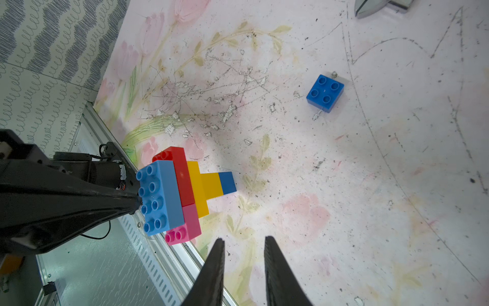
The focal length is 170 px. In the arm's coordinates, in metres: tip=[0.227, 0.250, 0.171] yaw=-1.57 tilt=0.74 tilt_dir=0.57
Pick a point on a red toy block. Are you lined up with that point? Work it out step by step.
Red toy block: at (182, 190)
Where the gripper would land, going straight down: (293, 205)
Error right in the image ≈ -0.099 m
Error up in the image ≈ 0.021 m
Image right, in the arm's axes = (cos(yaw), sin(yaw)) = (cos(-1.57), sin(-1.57)) = (0.001, -1.000)
Image up, in the arm's axes = (-sin(yaw), cos(yaw)) = (1.000, 0.001)
Move = error right × image right + error up × image up = -0.099 × (0.001, -1.000) + 0.021 × (1.000, 0.001) = (0.021, 0.099) m
Goal = tip + move = (0.227, 0.250) + (0.021, 0.099) = (0.248, 0.349) m
Length of the move = √(0.021² + 0.099²) = 0.101 m
Lined up (within 0.02 m)? 0.101 ≥ 0.02, so no
